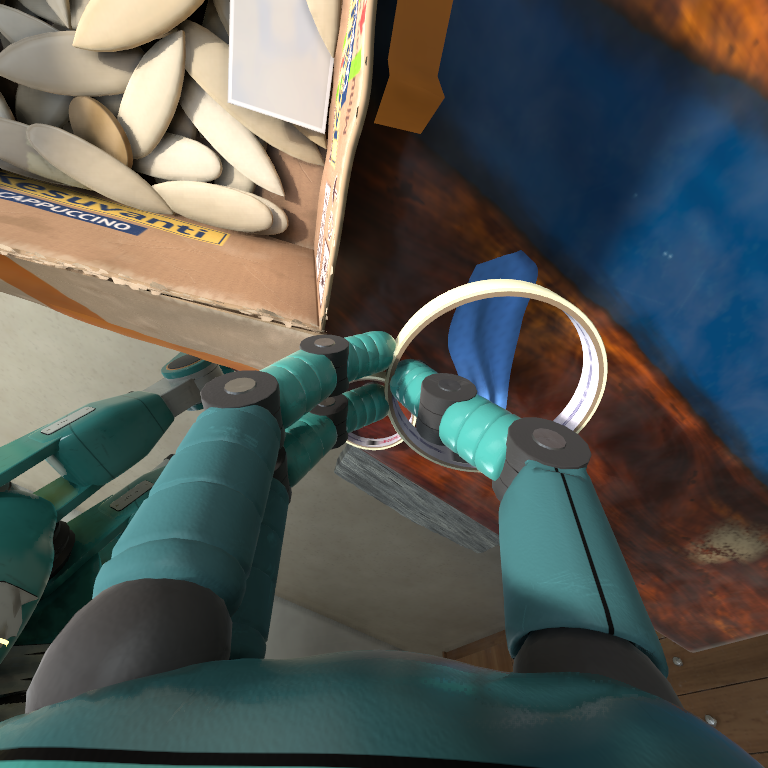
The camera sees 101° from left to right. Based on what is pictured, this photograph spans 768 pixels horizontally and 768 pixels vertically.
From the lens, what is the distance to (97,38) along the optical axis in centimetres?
16.1

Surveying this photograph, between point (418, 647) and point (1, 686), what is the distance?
2.593m

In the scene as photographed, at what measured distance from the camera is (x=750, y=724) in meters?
1.138

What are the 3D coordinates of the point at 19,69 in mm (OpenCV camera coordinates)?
(-198, -171, 172)

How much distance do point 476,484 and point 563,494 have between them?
0.296m

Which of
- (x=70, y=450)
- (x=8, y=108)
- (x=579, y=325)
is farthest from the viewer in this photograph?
(x=70, y=450)

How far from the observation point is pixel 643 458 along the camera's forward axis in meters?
0.306

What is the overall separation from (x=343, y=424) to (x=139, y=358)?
141.0cm

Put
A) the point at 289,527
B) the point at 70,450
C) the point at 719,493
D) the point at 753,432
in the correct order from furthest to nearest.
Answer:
the point at 289,527 > the point at 70,450 > the point at 719,493 > the point at 753,432

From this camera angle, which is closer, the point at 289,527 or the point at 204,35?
the point at 204,35

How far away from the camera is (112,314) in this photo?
200 mm

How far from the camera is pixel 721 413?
0.274 m

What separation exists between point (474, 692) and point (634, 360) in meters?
0.301

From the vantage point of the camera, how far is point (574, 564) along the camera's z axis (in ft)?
0.172

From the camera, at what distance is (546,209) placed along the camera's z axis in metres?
0.206

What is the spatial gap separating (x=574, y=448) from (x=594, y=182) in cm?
20.2

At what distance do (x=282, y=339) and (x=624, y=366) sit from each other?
26.7 centimetres

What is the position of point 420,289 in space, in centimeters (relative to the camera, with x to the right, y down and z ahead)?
(2.8, -7.2, 23.9)

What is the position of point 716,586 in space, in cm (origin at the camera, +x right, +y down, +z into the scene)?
(42.4, 25.8, 40.3)

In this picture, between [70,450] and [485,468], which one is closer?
[485,468]

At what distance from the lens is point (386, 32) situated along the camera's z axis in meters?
0.170

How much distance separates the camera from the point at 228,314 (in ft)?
0.519

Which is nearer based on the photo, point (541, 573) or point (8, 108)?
point (541, 573)
